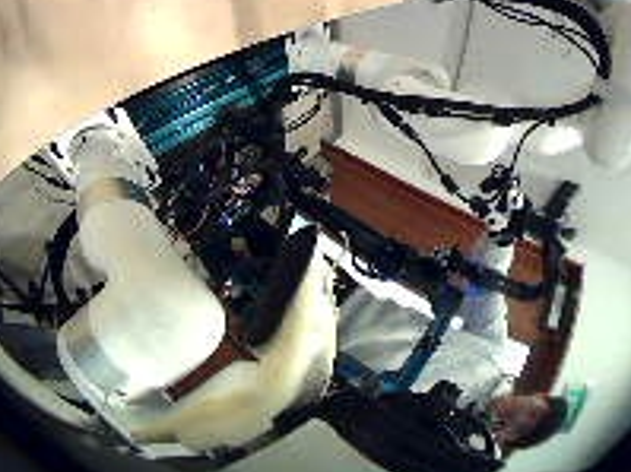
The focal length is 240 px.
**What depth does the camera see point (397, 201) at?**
Point (397, 201) sits about 167.8 cm away.

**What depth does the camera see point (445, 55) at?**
Point (445, 55) sits about 82.3 cm away.

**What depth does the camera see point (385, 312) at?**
Point (385, 312) sits about 79.6 cm away.

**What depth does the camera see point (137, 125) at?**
Point (137, 125) sits about 30.5 cm away.

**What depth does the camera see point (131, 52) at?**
Point (131, 52) sits about 18.9 cm away.

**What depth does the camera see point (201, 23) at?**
Point (201, 23) sits about 21.4 cm away.

